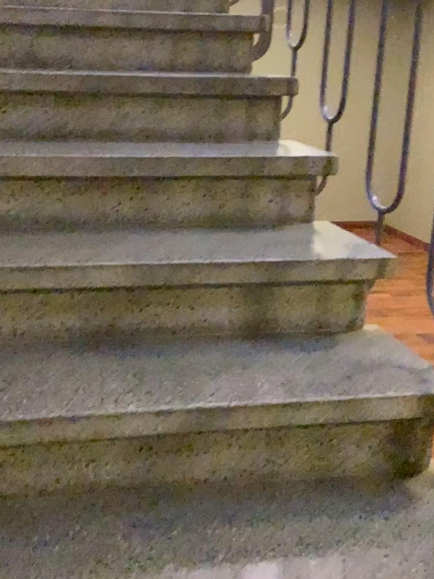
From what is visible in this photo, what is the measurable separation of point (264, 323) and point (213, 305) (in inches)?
4.8

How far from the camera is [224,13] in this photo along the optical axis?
235cm

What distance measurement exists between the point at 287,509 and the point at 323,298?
19.6 inches

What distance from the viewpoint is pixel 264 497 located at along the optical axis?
4.41 ft

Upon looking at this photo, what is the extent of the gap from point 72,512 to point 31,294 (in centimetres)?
47

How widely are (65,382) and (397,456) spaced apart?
0.61 meters

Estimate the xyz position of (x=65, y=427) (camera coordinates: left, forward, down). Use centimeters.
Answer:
(25, 127, 22)

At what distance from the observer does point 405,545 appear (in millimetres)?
1241

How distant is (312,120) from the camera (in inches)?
82.0

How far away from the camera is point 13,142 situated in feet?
5.95

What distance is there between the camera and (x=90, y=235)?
1.64 meters

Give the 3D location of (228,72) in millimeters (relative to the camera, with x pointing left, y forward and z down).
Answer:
(-31, 2207, -614)

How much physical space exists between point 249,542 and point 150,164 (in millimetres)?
896

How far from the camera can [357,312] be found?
1.68m

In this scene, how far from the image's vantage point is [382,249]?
175 centimetres

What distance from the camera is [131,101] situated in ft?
6.80

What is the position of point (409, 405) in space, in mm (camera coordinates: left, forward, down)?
(-330, 1389, 199)

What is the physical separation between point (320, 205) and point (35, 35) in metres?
0.96
